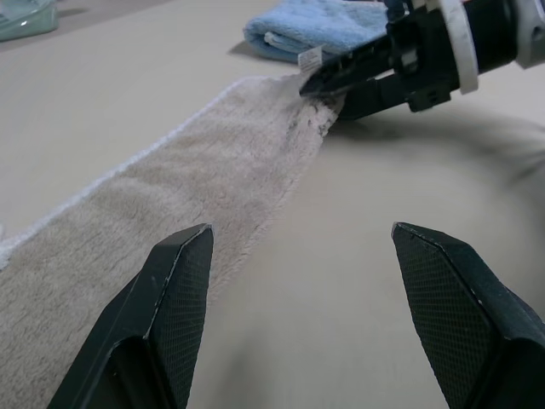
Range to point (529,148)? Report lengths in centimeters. around 25.6 cm
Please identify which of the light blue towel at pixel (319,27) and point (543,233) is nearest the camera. point (543,233)
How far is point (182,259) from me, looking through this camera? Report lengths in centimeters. around 7.6 cm
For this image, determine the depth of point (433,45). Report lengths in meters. around 0.210 m
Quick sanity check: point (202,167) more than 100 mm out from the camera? yes
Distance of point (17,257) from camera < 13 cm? no
